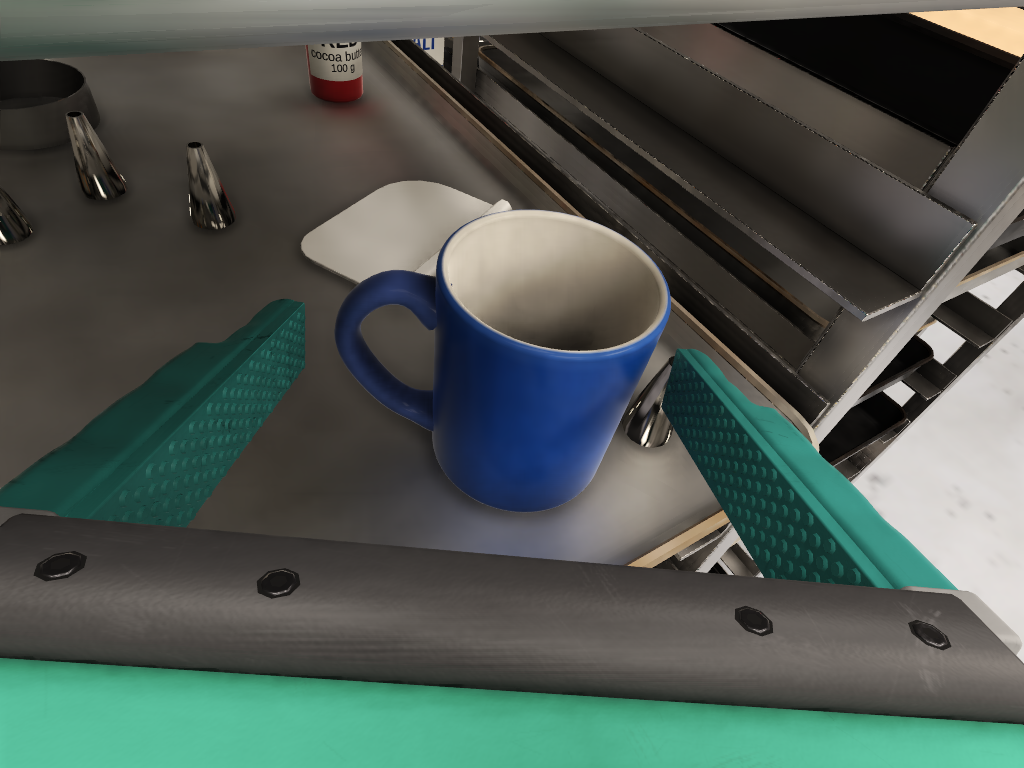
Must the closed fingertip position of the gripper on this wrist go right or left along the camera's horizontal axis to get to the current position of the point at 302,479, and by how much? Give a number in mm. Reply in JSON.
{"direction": "left", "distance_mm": 79}

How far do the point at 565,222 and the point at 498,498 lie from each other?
0.110m

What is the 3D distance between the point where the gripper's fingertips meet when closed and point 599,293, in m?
0.058

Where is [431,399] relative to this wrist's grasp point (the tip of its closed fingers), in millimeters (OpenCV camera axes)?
(-27, 16, 39)

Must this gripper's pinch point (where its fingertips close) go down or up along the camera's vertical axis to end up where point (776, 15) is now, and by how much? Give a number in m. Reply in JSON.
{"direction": "up", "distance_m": 0.043}

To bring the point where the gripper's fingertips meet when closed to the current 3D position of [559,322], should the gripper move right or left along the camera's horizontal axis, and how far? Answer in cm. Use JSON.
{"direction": "right", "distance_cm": 2.8}

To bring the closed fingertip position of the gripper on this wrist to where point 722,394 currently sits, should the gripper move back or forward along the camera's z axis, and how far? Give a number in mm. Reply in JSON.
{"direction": "back", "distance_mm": 34}

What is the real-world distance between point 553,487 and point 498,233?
99mm

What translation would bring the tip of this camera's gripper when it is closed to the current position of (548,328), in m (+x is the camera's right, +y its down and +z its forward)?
(0.023, -0.015, 0.053)

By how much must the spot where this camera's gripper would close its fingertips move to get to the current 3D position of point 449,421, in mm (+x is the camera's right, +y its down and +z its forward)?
(-16, 24, 11)

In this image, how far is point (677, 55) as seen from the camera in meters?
0.286

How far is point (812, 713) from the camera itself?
0.208 feet

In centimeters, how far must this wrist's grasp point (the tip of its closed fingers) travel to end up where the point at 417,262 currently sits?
15.5

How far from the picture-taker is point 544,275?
242 mm

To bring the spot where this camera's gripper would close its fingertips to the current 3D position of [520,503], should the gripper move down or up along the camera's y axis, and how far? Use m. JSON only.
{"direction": "down", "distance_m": 0.057}

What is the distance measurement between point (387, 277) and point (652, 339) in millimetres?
90

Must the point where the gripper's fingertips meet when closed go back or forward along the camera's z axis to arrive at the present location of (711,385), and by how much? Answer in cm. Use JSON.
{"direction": "back", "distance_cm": 2.9}

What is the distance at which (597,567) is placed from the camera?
0.260ft

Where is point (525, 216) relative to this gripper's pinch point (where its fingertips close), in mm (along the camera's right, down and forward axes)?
(12, -53, 13)

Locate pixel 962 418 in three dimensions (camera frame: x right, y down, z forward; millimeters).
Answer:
(1537, 118, 2004)
